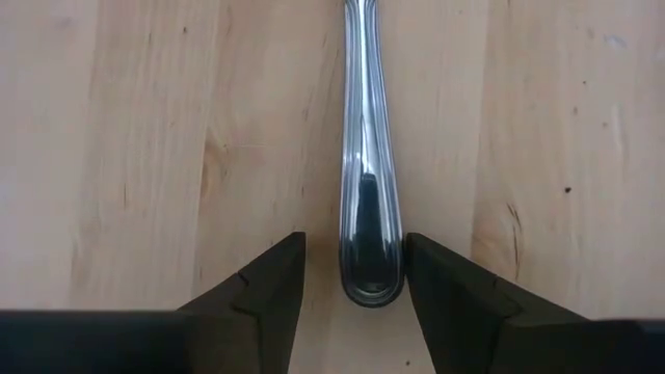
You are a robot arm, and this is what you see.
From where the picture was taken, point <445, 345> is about seventy-nine millimetres away.
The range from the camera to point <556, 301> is ninety-four millimetres.
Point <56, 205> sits one hundred ten millimetres from the camera.
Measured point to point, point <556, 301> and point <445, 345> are forty-one millimetres apart.
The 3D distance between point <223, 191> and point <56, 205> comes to fifty-eight millimetres.
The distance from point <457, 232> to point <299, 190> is forty-eight millimetres.
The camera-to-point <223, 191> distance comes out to one hundred four millimetres.
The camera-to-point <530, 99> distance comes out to ninety-five millimetres.
